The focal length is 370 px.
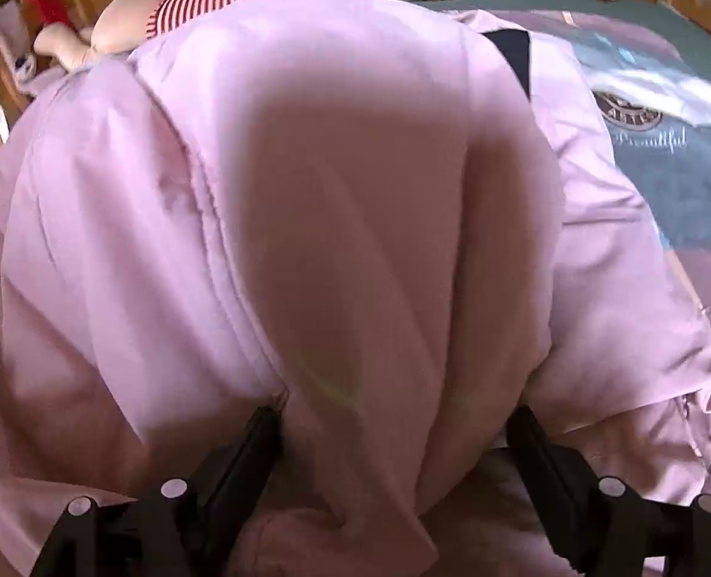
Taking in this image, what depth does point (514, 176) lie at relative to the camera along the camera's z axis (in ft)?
0.362

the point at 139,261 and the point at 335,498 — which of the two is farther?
the point at 139,261

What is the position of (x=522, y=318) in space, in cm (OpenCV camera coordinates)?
(4.8, 0.8, 10.0)

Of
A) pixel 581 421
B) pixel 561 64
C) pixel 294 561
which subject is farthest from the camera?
pixel 561 64

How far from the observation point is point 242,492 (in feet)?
0.254

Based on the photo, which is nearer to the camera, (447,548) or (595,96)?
(447,548)

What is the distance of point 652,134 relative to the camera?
0.217 meters

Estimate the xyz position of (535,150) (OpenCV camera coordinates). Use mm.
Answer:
(61, -50, 113)

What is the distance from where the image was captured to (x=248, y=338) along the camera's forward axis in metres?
0.107

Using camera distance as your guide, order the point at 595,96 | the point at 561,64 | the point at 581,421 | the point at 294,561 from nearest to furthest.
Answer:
1. the point at 294,561
2. the point at 581,421
3. the point at 561,64
4. the point at 595,96

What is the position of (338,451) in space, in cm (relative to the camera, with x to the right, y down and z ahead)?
(-0.5, 4.0, 8.5)

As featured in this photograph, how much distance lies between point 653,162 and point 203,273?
29.4cm

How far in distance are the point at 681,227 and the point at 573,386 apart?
16.2 cm

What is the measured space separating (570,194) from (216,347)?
0.159 meters

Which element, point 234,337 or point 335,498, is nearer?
point 335,498

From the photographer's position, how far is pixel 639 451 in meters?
0.083

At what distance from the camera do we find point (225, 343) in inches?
4.38

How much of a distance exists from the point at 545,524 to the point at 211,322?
4.32 inches

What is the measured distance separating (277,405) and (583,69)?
42.5cm

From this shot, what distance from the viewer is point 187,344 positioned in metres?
0.111

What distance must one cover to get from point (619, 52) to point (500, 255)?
0.486m

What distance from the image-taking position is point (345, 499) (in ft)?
0.271

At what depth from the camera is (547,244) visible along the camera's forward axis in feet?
0.350
